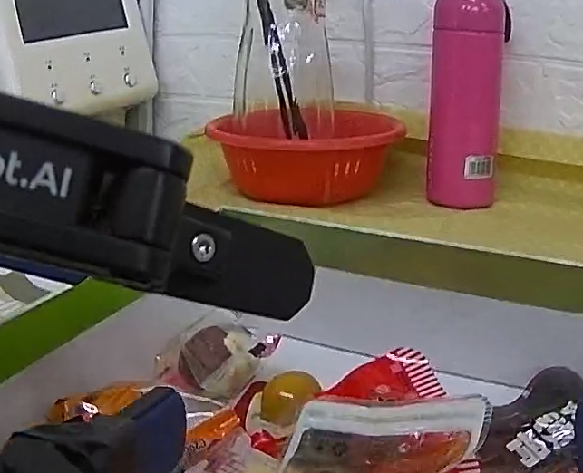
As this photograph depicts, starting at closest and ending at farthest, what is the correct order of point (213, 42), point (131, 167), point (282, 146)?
point (131, 167), point (282, 146), point (213, 42)

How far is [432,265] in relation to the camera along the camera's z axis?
30.4cm

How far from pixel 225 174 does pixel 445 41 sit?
259 millimetres

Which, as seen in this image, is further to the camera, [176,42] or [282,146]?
[176,42]

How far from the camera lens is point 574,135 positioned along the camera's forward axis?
1.957 ft

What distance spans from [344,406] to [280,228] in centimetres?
14.9

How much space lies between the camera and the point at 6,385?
235 mm

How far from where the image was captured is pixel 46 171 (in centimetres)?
8.0

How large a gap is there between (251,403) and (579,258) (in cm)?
30.8

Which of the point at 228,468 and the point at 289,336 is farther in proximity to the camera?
the point at 289,336

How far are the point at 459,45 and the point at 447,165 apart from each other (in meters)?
0.105

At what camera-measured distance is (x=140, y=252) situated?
0.087 metres

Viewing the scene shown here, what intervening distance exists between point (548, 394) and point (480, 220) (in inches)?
11.56

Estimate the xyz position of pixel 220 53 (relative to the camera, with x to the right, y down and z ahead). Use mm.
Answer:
(-86, -213, 774)

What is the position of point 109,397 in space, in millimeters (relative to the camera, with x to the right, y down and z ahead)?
(-67, 58, 236)

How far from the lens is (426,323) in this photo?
31.4cm

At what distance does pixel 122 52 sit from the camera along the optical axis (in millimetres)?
761

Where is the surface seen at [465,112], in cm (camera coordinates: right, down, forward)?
(14.8, -10.6, 56.0)

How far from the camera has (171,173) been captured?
0.285ft

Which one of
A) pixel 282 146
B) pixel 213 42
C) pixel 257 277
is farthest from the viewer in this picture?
pixel 213 42

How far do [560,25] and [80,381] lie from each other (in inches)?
20.51

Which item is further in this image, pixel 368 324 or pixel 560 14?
pixel 560 14

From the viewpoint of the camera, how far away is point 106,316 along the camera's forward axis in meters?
0.285
